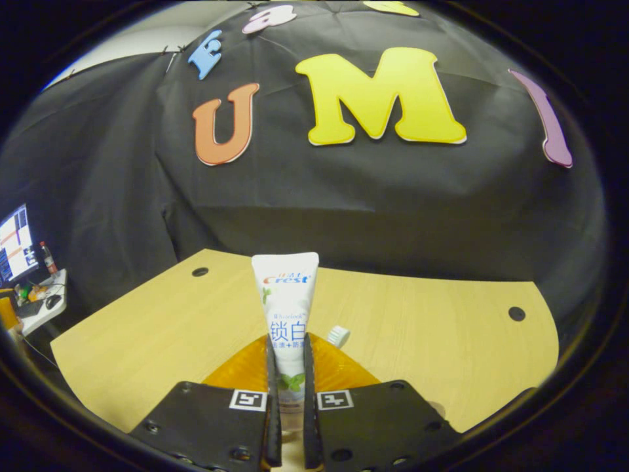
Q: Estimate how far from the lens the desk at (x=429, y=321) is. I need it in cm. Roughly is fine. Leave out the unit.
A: 30
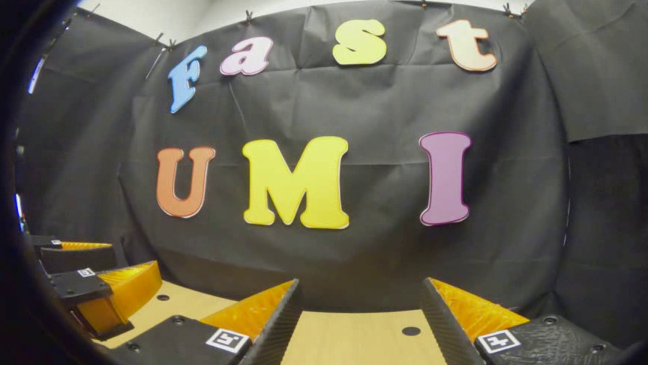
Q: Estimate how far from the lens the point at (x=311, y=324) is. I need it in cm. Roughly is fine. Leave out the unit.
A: 68
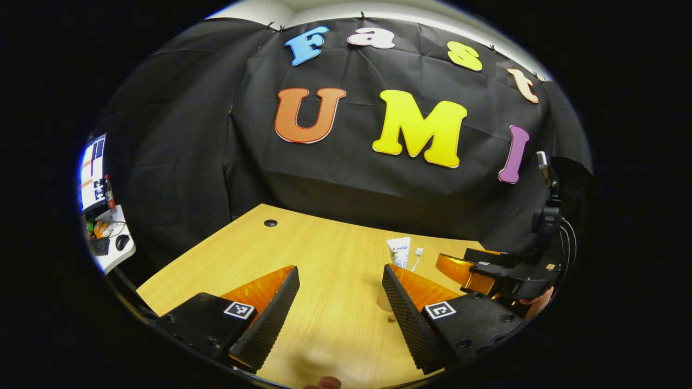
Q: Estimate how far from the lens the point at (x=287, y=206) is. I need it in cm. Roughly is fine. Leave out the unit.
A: 71
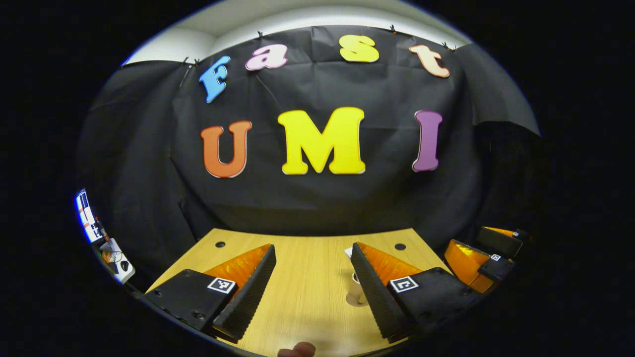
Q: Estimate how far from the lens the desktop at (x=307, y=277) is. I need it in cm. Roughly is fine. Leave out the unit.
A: 45
